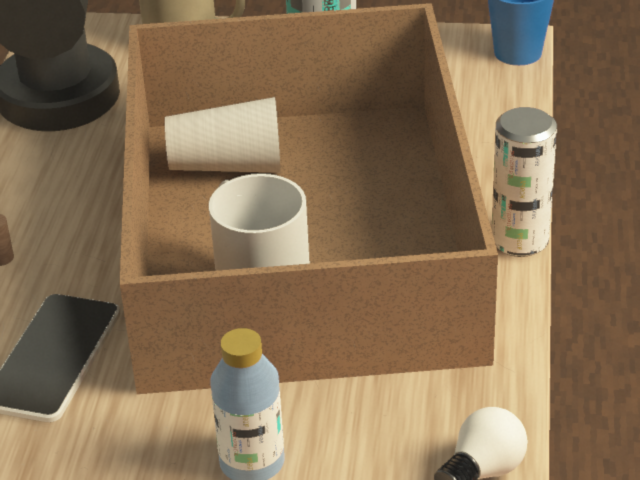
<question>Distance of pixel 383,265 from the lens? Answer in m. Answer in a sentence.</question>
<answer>I'd estimate 1.24 metres.</answer>
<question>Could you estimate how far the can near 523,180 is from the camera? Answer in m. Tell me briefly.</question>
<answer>Somewhere near 1.37 metres.</answer>
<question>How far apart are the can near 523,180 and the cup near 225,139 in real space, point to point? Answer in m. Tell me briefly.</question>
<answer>About 0.30 metres.</answer>
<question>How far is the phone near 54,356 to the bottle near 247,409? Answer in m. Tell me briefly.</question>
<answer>Approximately 0.24 metres.</answer>
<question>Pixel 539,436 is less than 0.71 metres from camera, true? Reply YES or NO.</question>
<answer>NO</answer>
